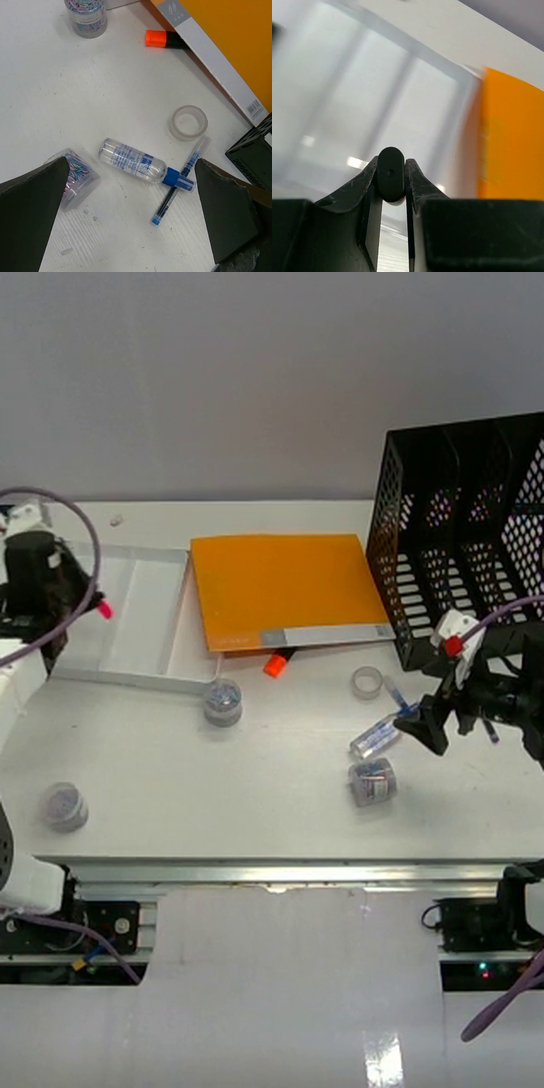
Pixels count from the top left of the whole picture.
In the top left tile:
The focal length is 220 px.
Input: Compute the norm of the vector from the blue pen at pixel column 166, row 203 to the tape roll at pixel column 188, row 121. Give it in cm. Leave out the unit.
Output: 12
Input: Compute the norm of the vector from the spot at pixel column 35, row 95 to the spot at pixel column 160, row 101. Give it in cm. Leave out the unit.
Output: 19
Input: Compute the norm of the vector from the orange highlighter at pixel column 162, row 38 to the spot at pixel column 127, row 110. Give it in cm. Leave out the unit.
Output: 13
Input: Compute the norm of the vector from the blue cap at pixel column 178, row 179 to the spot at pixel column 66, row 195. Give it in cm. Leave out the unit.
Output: 14
